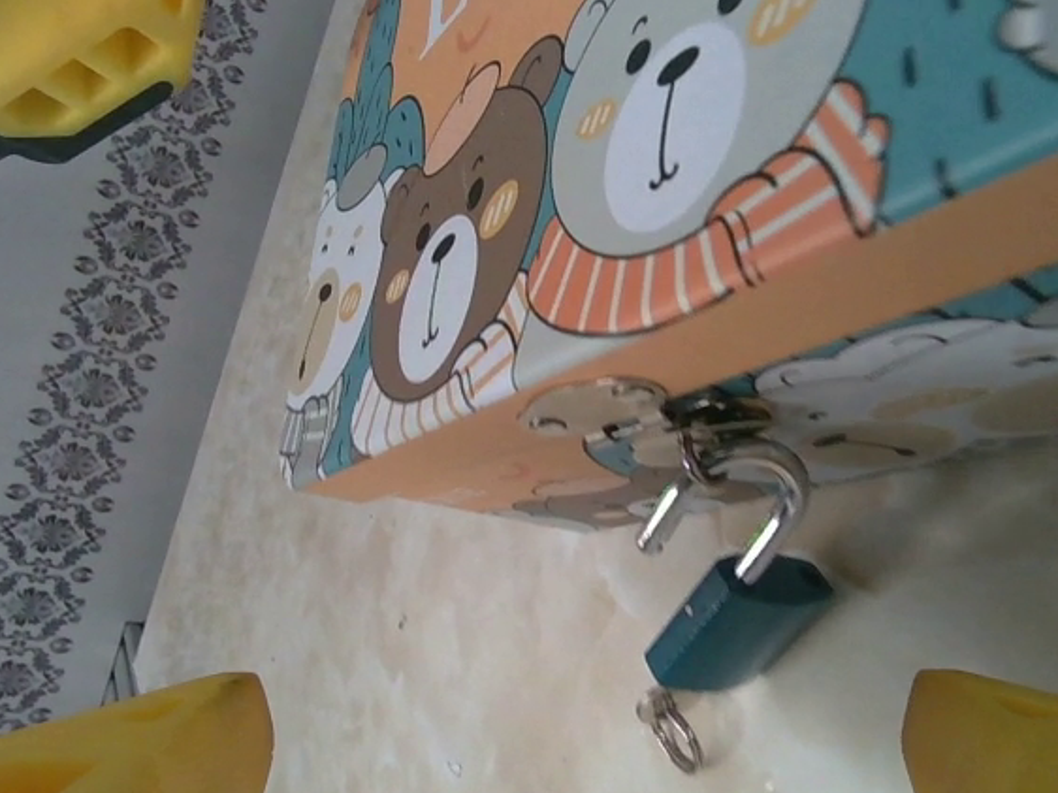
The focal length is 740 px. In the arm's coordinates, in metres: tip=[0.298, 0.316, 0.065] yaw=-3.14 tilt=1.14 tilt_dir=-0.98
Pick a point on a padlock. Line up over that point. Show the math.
Padlock: at (738, 622)
Where the gripper would land: (834, 717)
Error right in the image: about 0.000 m
Error up in the image: about 0.013 m
Image right, in the arm's axes = (cos(yaw), sin(yaw)) = (cos(-3.14), sin(-3.14)) = (-1.000, -0.002)
Image up, in the arm's axes = (-sin(yaw), cos(yaw)) = (0.002, -1.000)
Move = error right * image right + error up * image up = 0.000 * (-1.000, -0.002) + 0.013 * (0.002, -1.000) = (0.000, -0.013) m
New position = tip + move = (0.298, 0.316) + (0.000, -0.013) = (0.298, 0.303) m
Length of the move = sqrt(0.000^2 + (-0.013)^2) = 0.013 m
Lined up before moving (within 0.02 m)? 0.013 < 0.02, so yes
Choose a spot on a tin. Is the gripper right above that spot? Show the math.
Tin: at (772, 161)
Where the gripper would land: (834, 717)
Error right in the image: about 0.049 m, after correcting for the viewing angle (in raw pixels, the point is left of the landing spot)
Error up in the image: about 0.041 m
Image right, in the arm's axes = (cos(yaw), sin(yaw)) = (cos(-3.14), sin(-3.14)) = (-1.000, -0.002)
Image up, in the arm's axes = (-sin(yaw), cos(yaw)) = (0.002, -1.000)
Move = error right * image right + error up * image up = 0.049 * (-1.000, -0.002) + 0.041 * (0.002, -1.000) = (-0.049, -0.041) m
New position = tip + move = (0.298, 0.316) + (-0.049, -0.041) = (0.249, 0.275) m
Length of the move = sqrt((-0.049)^2 + (-0.041)^2) = 0.064 m
Lined up (within 0.02 m)? 0.064 >= 0.02, so no
